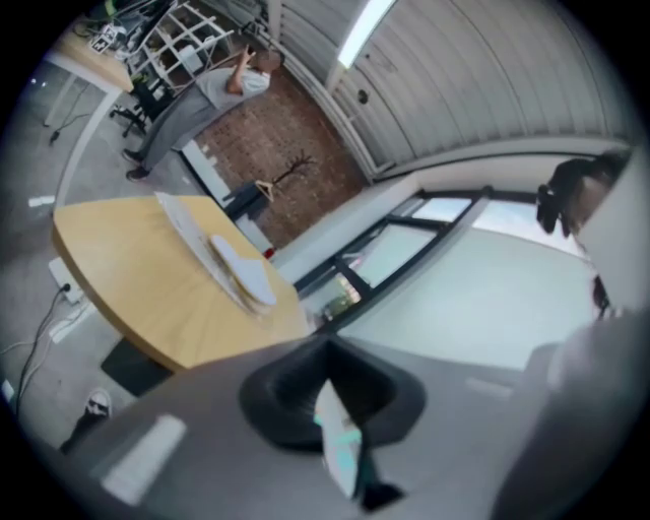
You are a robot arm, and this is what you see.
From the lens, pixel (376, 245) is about 5.6 feet away.
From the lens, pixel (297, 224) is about 8.7 feet away.
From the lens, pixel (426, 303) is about 2.6 feet away.
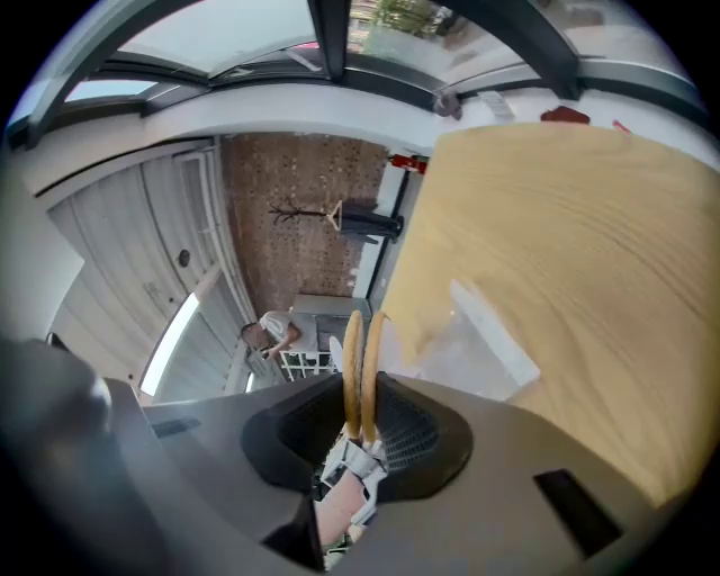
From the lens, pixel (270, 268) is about 9.2 feet away.
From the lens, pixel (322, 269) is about 9.6 feet away.
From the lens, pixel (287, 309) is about 11.5 feet away.
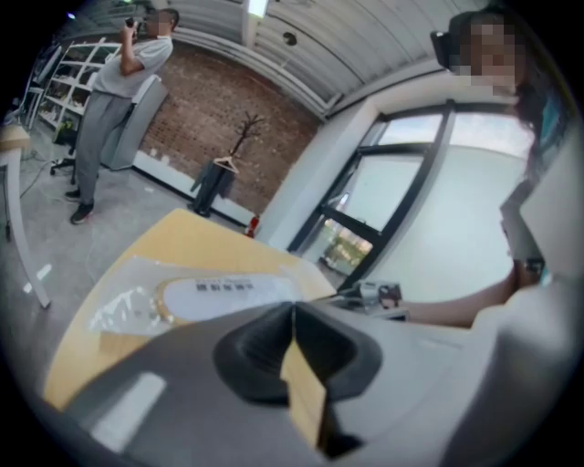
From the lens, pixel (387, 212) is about 3.2 feet away.
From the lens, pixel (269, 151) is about 7.0 feet away.
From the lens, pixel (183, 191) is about 6.3 feet away.
